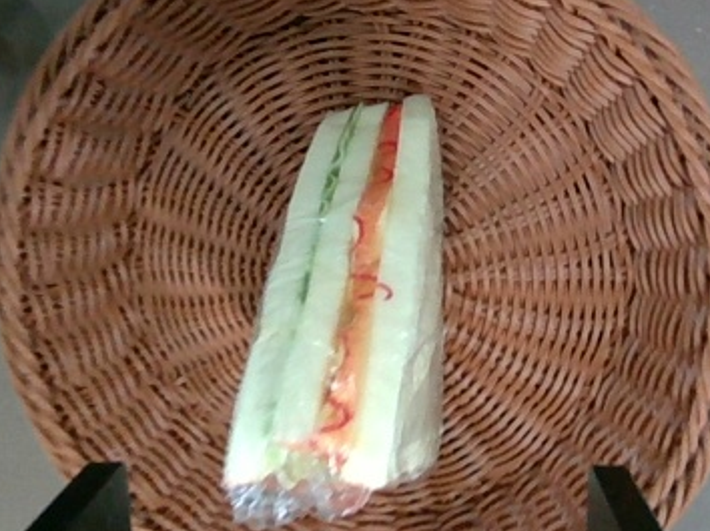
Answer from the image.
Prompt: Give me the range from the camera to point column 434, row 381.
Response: 26.9 cm

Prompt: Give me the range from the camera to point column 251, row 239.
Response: 33.8 cm

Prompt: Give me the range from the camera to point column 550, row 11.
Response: 26.3 cm

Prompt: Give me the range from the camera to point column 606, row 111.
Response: 28.2 cm

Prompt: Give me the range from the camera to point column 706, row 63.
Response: 29.5 cm

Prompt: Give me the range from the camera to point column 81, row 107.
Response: 31.0 cm

